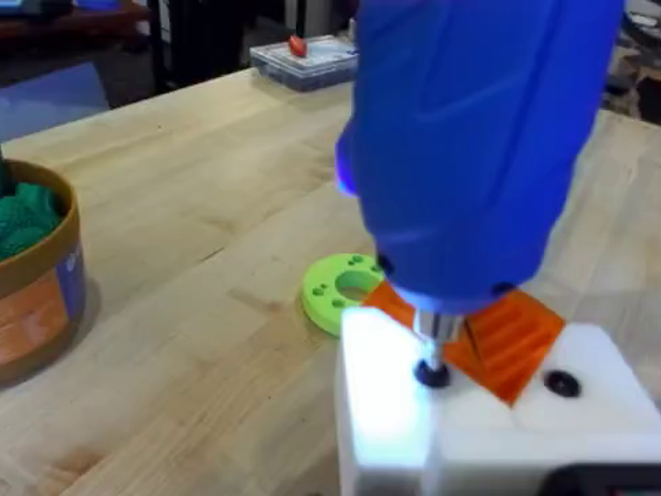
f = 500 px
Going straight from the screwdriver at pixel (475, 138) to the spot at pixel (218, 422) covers 28 cm.
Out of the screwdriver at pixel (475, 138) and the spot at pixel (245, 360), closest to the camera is the screwdriver at pixel (475, 138).
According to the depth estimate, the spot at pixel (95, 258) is 42 cm from the camera.
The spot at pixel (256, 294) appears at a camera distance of 41 cm.
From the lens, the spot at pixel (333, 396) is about 34 cm away.
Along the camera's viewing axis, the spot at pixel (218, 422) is 31 cm out.
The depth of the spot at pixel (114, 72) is 303 cm.
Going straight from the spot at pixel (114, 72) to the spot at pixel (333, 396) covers 321 cm.
